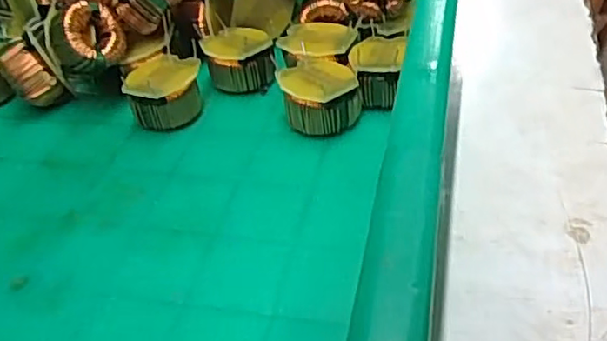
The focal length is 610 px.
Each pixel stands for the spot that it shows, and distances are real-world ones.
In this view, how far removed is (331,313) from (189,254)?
0.05 meters

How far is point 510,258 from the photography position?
180mm

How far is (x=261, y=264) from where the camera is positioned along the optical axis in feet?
0.60

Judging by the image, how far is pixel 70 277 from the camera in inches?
7.32

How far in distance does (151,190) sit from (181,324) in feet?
0.20

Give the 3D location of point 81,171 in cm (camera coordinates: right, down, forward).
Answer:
(-8.2, 0.0, 22.8)

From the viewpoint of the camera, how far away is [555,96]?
242 mm

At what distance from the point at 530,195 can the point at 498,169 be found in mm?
15

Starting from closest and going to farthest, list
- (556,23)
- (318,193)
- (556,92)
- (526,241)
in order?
(526,241), (318,193), (556,92), (556,23)

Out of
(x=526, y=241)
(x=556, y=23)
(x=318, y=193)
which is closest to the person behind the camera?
(x=526, y=241)

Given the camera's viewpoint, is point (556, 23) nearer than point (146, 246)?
No

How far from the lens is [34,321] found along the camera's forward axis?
0.571ft

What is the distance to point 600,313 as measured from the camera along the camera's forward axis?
16.2 centimetres

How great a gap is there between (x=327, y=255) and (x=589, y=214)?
0.08 meters

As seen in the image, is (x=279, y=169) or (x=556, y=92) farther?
(x=556, y=92)

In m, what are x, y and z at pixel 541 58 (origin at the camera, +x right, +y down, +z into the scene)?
(0.104, -0.049, 0.270)

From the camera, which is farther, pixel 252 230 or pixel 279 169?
pixel 279 169

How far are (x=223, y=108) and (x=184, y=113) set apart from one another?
0.02 meters

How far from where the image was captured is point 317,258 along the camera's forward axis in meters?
0.18

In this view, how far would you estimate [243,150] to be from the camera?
0.754ft

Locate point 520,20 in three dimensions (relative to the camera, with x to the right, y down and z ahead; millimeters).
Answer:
(106, -73, 301)

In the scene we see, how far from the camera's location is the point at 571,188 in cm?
20.0

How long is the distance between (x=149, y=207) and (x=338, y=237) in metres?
0.07
